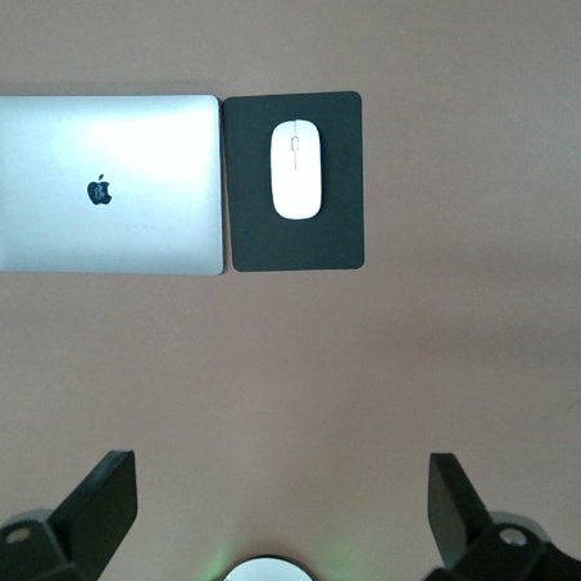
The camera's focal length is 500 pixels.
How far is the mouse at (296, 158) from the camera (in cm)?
58.1
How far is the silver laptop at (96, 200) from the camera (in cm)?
60.6
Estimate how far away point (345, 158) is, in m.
0.588
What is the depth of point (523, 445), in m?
0.659
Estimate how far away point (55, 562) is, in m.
0.092
